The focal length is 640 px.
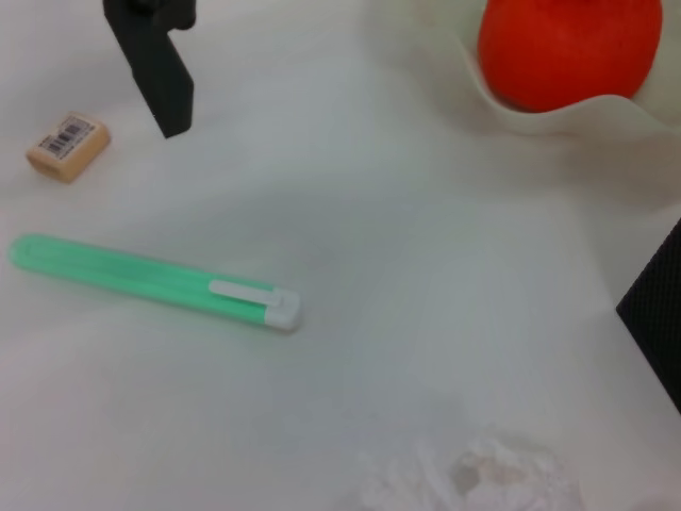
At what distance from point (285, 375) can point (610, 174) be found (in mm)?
181

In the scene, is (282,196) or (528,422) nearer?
(528,422)

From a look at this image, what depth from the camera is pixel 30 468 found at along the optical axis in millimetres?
229

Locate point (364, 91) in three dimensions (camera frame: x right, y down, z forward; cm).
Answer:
(0.9, -8.8, 34.1)

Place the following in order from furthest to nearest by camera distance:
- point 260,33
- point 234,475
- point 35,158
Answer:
point 260,33 → point 35,158 → point 234,475

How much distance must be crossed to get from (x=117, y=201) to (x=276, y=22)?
147mm

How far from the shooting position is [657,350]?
0.803 feet

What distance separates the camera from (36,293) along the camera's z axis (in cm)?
26.9

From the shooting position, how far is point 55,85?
13.45 inches

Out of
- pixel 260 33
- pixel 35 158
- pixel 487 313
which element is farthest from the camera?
pixel 260 33

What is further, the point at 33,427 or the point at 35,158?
the point at 35,158

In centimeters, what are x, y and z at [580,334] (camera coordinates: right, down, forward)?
(9.3, 3.1, 26.0)

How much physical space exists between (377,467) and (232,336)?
0.08 m

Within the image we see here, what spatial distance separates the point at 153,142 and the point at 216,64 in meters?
0.06

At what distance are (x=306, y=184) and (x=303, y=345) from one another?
0.08m

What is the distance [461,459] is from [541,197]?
0.13 m

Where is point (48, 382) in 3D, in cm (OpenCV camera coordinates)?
(-11.4, 4.8, 24.7)

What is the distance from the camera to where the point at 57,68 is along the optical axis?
1.146ft

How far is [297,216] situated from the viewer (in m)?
0.29

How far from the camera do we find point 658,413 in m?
0.24

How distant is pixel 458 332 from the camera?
0.26 m

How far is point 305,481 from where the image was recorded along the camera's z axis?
0.23m

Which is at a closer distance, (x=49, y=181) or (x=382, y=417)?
(x=382, y=417)
